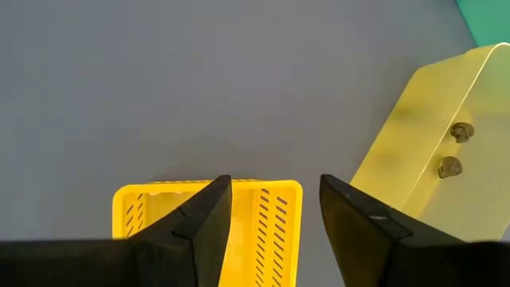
Moving straight along its axis, the tool tip reaches the level of the yellow basket at (263, 245) after 7.2 centimeters.
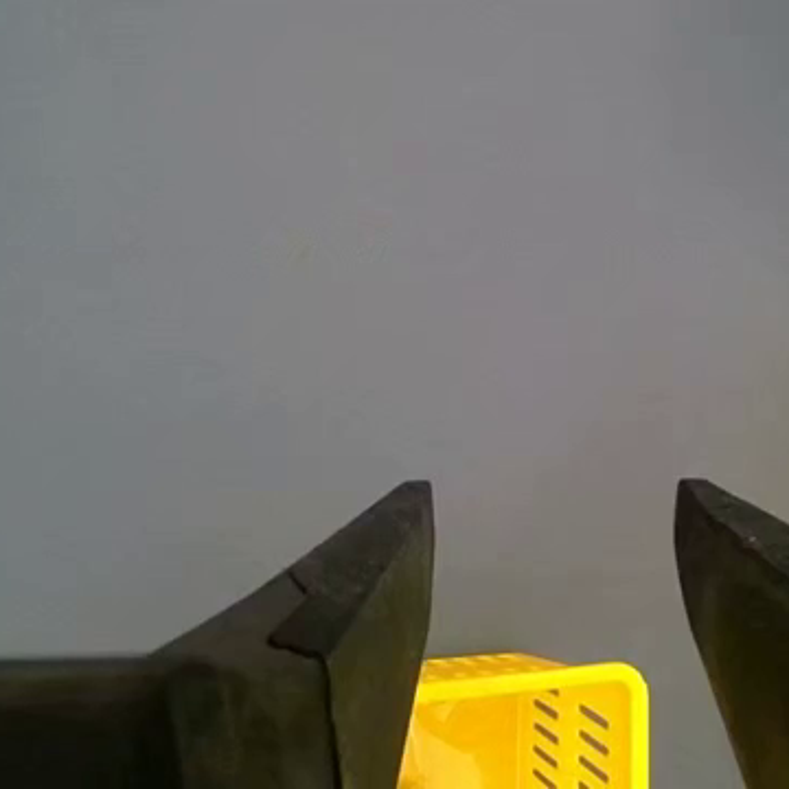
Moving straight along its axis, the tool tip reaches the level of the yellow slotted crate at (524, 722) after 7.6 centimeters.
